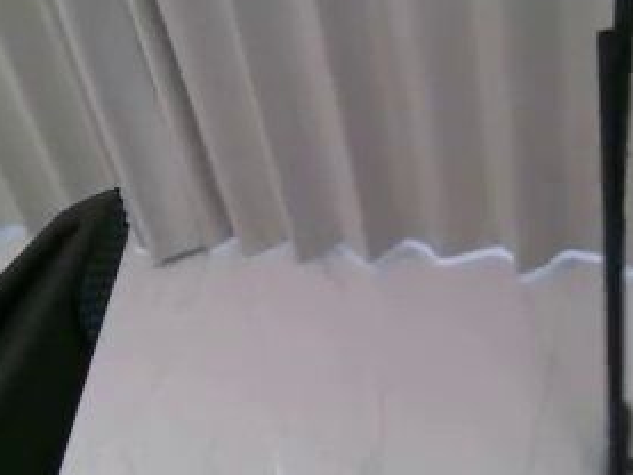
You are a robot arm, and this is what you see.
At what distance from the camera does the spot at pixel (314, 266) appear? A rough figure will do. 71 in.
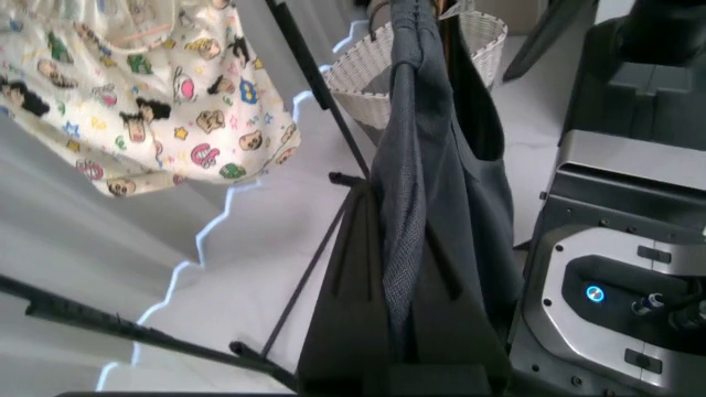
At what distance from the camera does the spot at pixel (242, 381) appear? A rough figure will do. 45 in.
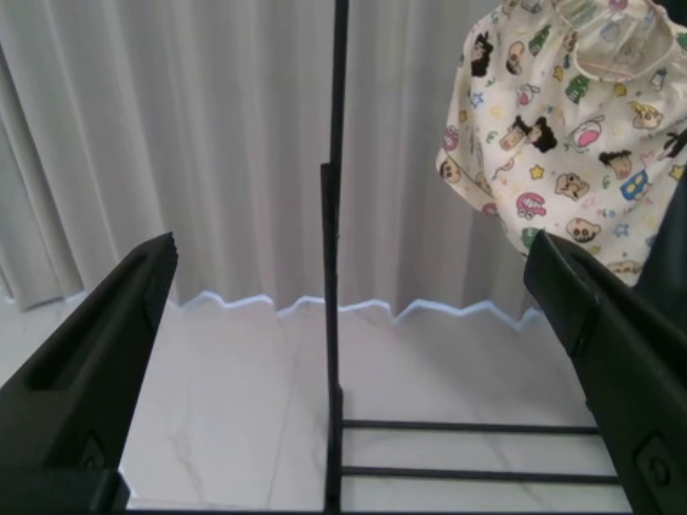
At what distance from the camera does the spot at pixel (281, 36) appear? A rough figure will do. 51 in.
